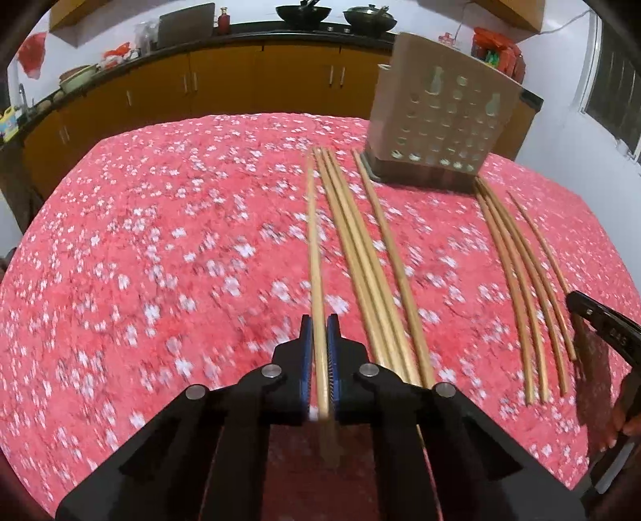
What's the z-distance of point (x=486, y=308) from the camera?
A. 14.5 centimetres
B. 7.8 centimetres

A

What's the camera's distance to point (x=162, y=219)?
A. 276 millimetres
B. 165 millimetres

B

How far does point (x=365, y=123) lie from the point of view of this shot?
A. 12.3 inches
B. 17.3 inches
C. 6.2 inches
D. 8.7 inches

A

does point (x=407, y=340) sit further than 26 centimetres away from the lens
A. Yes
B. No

B

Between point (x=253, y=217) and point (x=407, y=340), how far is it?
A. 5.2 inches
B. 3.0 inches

A

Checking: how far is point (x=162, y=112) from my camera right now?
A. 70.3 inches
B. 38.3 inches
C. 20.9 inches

B

